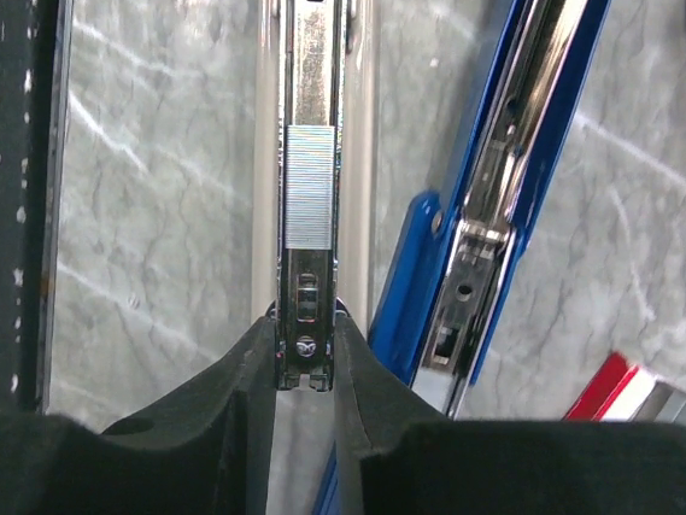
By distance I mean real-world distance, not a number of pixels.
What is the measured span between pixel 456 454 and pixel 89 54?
0.535ft

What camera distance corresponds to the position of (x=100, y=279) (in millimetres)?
168

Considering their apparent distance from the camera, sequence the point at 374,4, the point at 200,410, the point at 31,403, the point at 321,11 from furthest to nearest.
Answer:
the point at 31,403 > the point at 374,4 > the point at 321,11 > the point at 200,410

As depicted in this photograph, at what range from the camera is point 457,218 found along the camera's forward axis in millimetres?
140

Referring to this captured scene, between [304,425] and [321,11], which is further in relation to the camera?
[304,425]

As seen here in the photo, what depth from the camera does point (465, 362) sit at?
0.481 feet

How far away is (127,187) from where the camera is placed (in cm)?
16.1

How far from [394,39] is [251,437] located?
0.392ft

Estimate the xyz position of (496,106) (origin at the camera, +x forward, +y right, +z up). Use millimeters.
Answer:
(137, 40, 39)

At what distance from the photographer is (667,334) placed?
0.567 ft

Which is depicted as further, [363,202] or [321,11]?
[363,202]

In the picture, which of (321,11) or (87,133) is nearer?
(321,11)

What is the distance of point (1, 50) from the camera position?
151 millimetres

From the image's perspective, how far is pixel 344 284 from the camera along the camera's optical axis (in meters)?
0.17

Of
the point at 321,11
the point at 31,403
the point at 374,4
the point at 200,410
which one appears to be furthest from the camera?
the point at 31,403

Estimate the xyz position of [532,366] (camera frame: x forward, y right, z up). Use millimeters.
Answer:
(175, 63, -36)

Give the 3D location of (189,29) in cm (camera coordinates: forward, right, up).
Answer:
(15.2, -4.5, 6.7)

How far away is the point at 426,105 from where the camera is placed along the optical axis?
0.16 meters

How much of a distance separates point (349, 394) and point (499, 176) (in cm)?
7.8

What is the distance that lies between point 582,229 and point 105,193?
0.491 ft

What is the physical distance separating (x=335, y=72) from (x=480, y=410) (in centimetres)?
11.9

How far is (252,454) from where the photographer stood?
8.3 cm

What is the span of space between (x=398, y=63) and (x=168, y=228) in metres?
0.09
